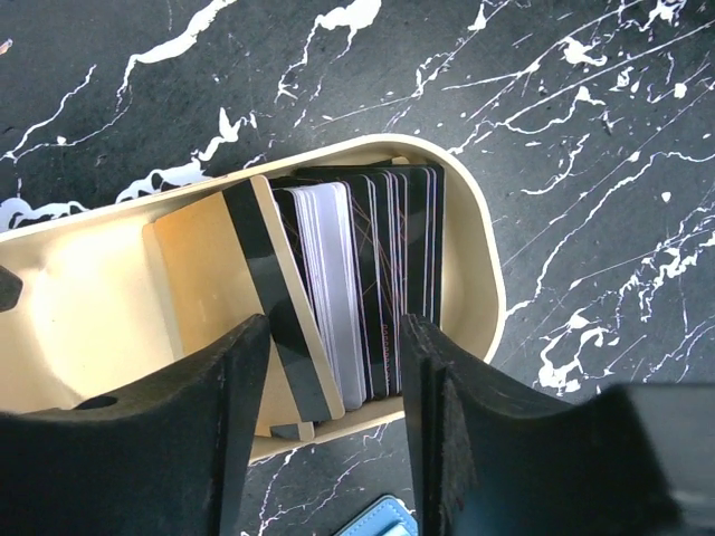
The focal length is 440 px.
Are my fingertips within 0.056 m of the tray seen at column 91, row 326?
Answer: no
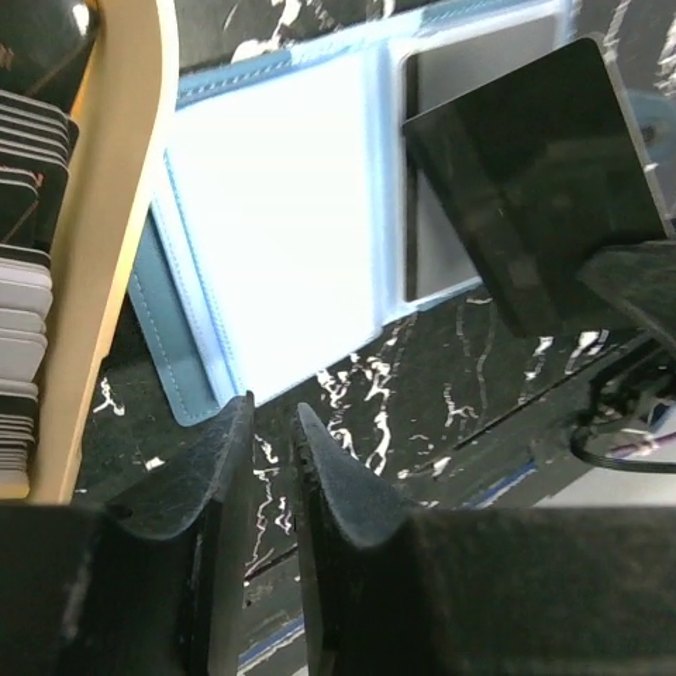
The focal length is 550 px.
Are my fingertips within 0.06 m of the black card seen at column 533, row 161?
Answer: no
